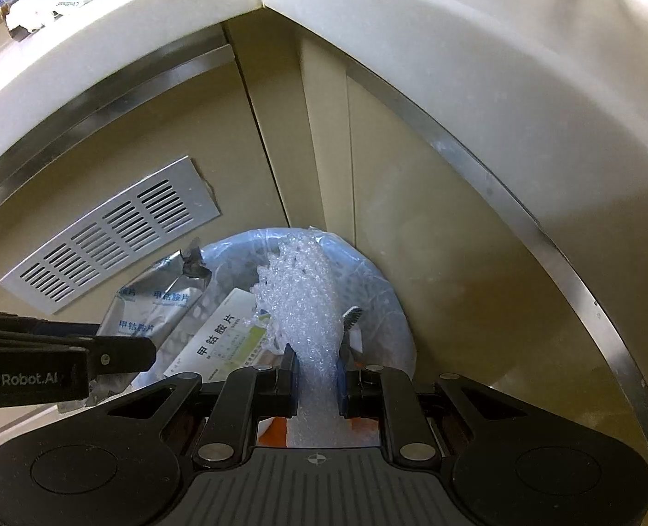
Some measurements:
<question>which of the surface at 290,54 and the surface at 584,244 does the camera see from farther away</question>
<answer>surface at 290,54</answer>
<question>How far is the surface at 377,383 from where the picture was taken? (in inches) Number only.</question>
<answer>3.6</answer>
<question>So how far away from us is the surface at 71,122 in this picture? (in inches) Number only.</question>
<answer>6.6</answer>
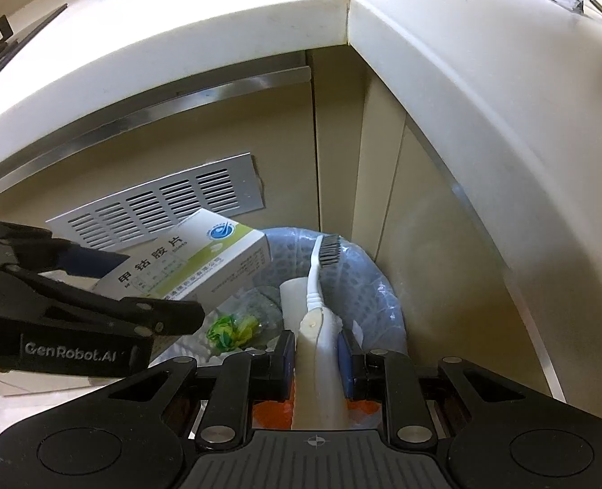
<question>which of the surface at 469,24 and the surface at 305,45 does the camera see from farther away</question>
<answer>surface at 305,45</answer>
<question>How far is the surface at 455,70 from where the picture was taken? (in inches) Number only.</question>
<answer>4.3</answer>
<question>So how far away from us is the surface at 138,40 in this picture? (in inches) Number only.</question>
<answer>6.3</answer>
